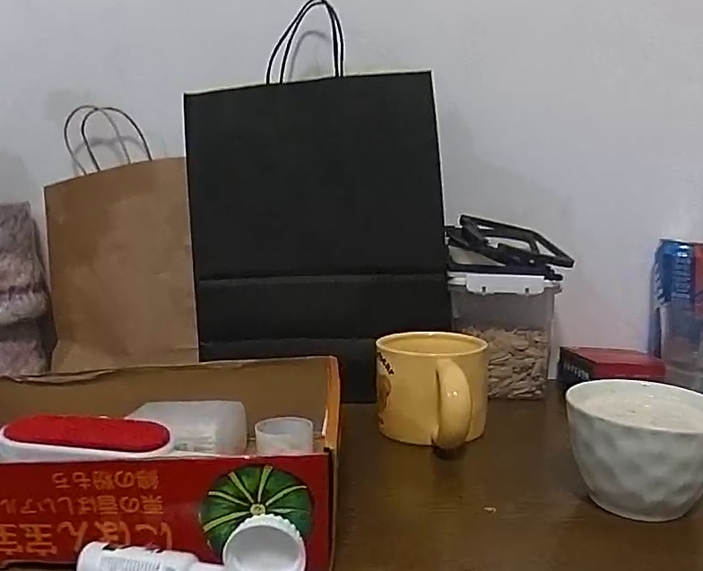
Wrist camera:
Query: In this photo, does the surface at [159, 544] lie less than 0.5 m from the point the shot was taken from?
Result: yes
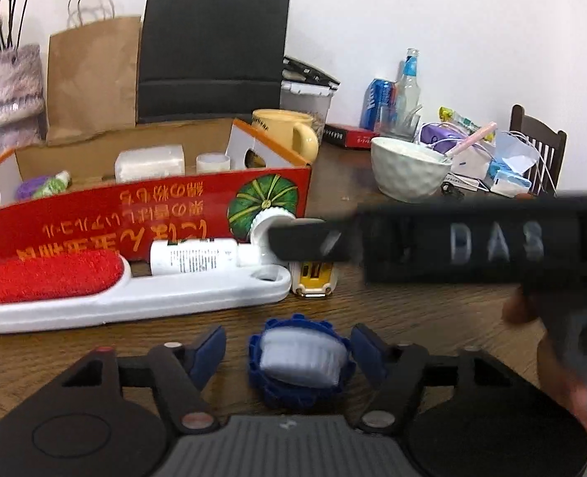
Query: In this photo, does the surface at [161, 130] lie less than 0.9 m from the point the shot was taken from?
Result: yes
